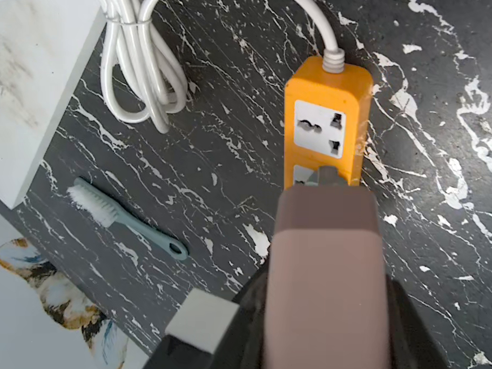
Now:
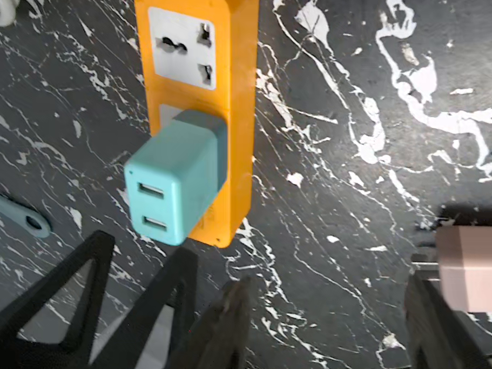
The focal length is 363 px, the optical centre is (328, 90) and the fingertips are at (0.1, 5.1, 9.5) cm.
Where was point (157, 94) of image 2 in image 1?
[292, 158]
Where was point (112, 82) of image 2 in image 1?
[243, 146]
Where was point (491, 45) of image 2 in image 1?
out of view
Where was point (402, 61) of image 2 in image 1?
[480, 131]
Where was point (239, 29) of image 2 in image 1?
[361, 115]
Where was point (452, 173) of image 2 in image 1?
out of view
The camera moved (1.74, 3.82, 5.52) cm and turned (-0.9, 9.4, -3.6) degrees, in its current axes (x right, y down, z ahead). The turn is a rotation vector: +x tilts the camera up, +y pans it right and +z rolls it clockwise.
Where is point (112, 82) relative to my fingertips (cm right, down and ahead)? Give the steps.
Same point in image 1: (243, 146)
Lens distortion: small
Without the rotation = (243, 146) rotated by (0.9, -9.4, 3.6) degrees = (174, 135)
Shift in x = 174 - 112 = 62 px
Pixels from centre = 174 - 328 = -154 px
Depth = (focal length · move right - pixels from centre · move ahead) / shift = (363 · 1.74 - (-154) · 5.52) / 62 = (631.62 - (-850.08)) / 62 = 1481.7 / 62 = 23.9 cm
Right of the camera = (x - centre x) · depth / focal length = (112 - 328) · 23.9 / 363 = -14.2 cm
Down from the camera = (y - centre y) · depth / focal length = (82 - 90) · 23.9 / 363 = -0.5 cm
From the fingertips = (right, down, depth) - fingertips = (-14.2, -0.5, 23.9) - (0.1, 5.1, 9.5) = (-14.3, -5.6, 14.4) cm
Would closing now pinch that exact spot? no
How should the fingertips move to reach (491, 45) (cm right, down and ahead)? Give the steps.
Same point in image 1: out of view, so can't triangulate
Depth ≈ 16.6 cm
Right of the camera ≈ 7.5 cm
Down from the camera ≈ -1.9 cm
From the fingertips = (right, down, depth) - fingertips = (7.5, -1.9, 16.6) - (0.1, 5.1, 9.5) = (7.4, -7.0, 7.1) cm
Would closing now pinch that exact spot? no
